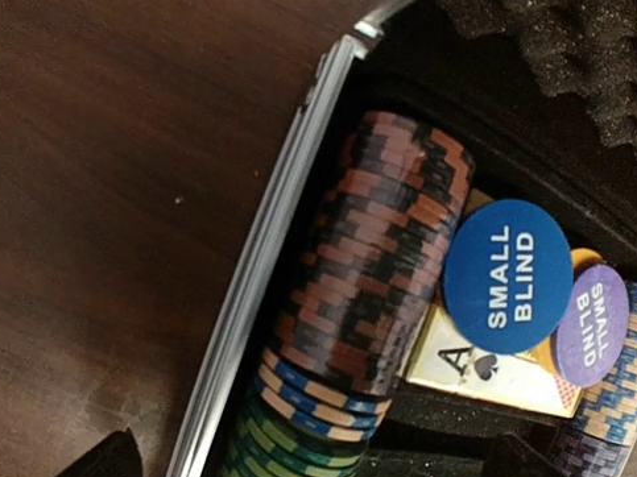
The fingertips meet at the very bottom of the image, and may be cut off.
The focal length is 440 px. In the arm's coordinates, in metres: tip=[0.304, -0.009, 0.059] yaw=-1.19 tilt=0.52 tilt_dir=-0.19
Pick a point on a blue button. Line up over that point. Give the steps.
Blue button: at (509, 261)
Where the gripper would land: (300, 446)
Gap right in the picture ≈ 0.065 m
Gap up in the picture ≈ 0.045 m
Picture right, in the arm's axes = (cos(yaw), sin(yaw)) = (cos(-1.19), sin(-1.19)) = (0.372, -0.928)
Picture up, in the arm's axes = (-sin(yaw), cos(yaw)) = (0.928, 0.372)
Move = gap right × picture right + gap up × picture up = 0.065 × (0.372, -0.928) + 0.045 × (0.928, 0.372) = (0.066, -0.044) m
New position = tip + move = (0.304, -0.009) + (0.066, -0.044) = (0.370, -0.053) m
Length of the move = √(0.066² + (-0.044)²) = 0.079 m
Lined up before moving (within 0.02 m)? 0.079 ≥ 0.02, so no
